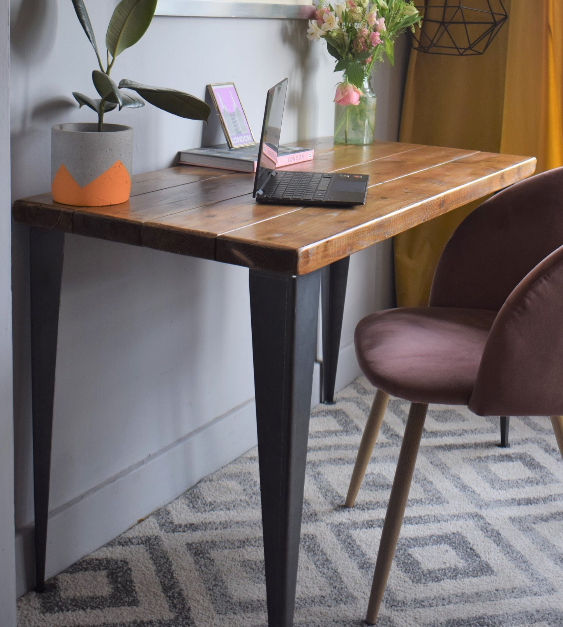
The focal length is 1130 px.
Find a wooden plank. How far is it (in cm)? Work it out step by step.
Location: (368, 218)
Opposite edges: (218, 260), (534, 160)
Size in the image = √((534 − 218)² + (260 − 160)²) = 331 px
True size ≈ 69.5 cm
Depth = focal length × true size ÷ size in the image = 1130 × 69.5 ÷ 331 = 237.3 cm
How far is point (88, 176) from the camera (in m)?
2.346
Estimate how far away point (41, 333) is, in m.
2.487
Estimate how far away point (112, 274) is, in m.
2.703
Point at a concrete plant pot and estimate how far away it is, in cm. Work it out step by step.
Location: (91, 163)
Opposite edges: (56, 201), (126, 126)
Size in the image = √((126 − 56)² + (201 − 126)²) = 103 px
True size ≈ 21.6 cm
Depth = focal length × true size ÷ size in the image = 1130 × 21.6 ÷ 103 = 237.0 cm
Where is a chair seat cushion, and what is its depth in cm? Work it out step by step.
Location: (423, 351)
Opposite edges: (357, 354), (482, 350)
Size in the image = √((482 − 357)² + (354 − 350)²) = 125 px
True size ≈ 29.1 cm
Depth = focal length × true size ÷ size in the image = 1130 × 29.1 ÷ 125 = 263.1 cm
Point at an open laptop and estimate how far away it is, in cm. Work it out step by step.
Location: (298, 180)
Opposite edges: (262, 124), (341, 206)
Size in the image = √((341 − 262)² + (206 − 124)²) = 114 px
True size ≈ 25.6 cm
Depth = focal length × true size ÷ size in the image = 1130 × 25.6 ÷ 114 = 253.8 cm
